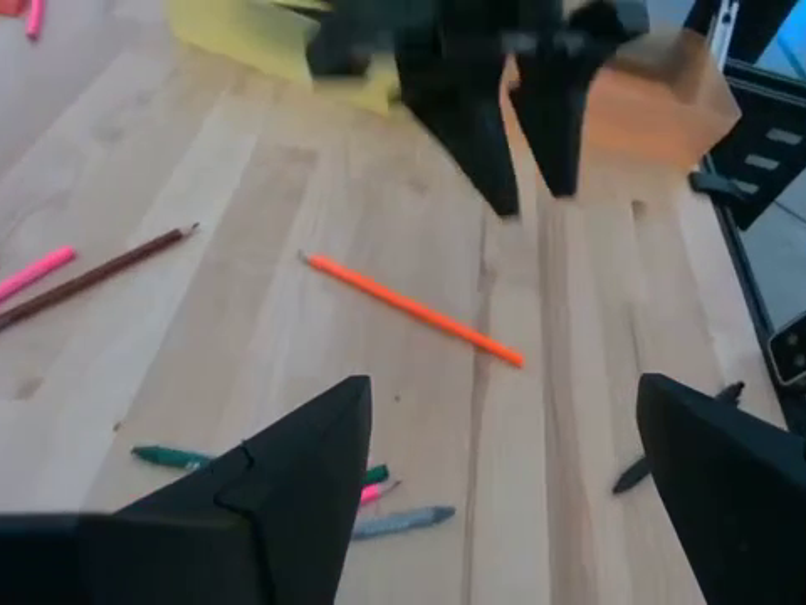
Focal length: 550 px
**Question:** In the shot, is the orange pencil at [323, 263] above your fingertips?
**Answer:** yep

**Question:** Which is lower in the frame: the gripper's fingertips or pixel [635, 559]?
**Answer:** pixel [635, 559]

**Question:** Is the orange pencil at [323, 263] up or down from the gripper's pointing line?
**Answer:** down

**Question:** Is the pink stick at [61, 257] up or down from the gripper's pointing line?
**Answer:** down

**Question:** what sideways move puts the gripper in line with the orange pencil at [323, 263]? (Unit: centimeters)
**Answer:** left 10.4 cm

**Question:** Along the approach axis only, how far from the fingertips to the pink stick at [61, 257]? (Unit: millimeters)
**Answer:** about 220 mm

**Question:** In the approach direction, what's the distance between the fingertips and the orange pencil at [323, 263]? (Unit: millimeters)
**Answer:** about 265 mm

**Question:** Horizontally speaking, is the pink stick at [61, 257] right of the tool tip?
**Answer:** nope

